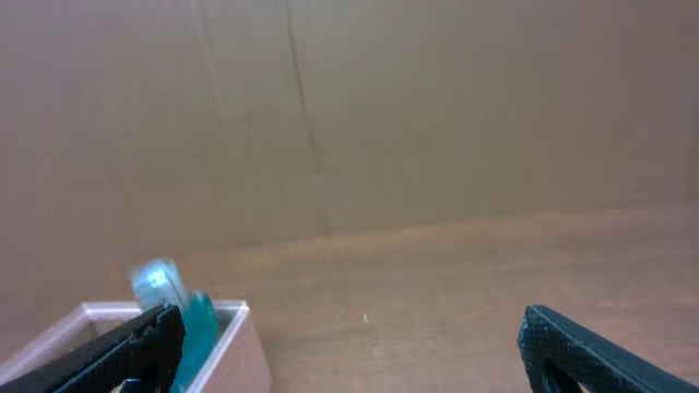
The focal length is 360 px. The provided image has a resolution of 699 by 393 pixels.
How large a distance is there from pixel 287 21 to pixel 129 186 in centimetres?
42.0

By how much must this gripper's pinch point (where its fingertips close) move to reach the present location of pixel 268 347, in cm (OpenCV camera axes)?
(-9.3, 14.6, 32.4)

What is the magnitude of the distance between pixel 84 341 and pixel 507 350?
431mm

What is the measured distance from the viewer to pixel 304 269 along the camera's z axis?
0.574 m

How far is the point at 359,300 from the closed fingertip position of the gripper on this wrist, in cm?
39.4

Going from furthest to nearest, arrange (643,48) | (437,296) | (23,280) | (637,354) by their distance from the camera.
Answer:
1. (23,280)
2. (643,48)
3. (437,296)
4. (637,354)

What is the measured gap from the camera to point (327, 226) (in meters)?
0.663

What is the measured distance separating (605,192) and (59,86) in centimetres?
95.2

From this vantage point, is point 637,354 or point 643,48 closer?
point 637,354

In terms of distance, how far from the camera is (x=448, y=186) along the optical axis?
61.9cm

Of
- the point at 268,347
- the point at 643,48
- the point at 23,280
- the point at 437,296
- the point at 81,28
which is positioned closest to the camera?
the point at 268,347

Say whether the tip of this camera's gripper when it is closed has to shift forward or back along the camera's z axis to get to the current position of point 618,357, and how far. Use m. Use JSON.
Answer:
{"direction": "back", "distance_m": 0.031}

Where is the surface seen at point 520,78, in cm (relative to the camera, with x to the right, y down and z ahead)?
(27.1, -18.2, 54.8)

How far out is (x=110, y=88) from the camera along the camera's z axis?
0.595 metres

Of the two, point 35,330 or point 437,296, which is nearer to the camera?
point 437,296

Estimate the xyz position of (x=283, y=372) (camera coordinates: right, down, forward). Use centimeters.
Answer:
(-6.8, 19.1, 37.9)

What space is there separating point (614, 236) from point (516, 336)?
271 millimetres

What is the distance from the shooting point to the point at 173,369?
0.303 ft

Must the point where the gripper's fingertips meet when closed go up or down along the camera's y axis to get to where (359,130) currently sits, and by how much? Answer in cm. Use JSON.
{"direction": "up", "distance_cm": 14.3}

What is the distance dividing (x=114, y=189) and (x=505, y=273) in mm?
688

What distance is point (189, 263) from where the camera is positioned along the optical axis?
0.658 meters

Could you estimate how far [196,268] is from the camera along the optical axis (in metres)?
0.639

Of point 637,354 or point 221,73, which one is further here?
point 221,73

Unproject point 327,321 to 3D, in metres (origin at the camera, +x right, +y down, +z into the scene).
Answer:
(-0.024, 0.159, 0.446)

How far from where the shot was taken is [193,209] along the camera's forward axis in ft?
2.192

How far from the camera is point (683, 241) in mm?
472

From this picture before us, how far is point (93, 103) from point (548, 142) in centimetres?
77.4
